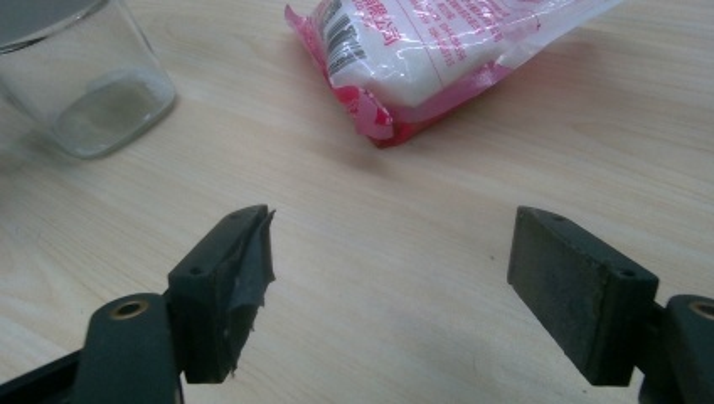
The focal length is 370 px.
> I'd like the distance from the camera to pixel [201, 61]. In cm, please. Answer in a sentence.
From where the picture was taken, pixel [201, 61] is about 25.6 cm away.
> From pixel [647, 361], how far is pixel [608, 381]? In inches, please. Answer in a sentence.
The distance from pixel [647, 361] to pixel [608, 381] is 0.3 in.
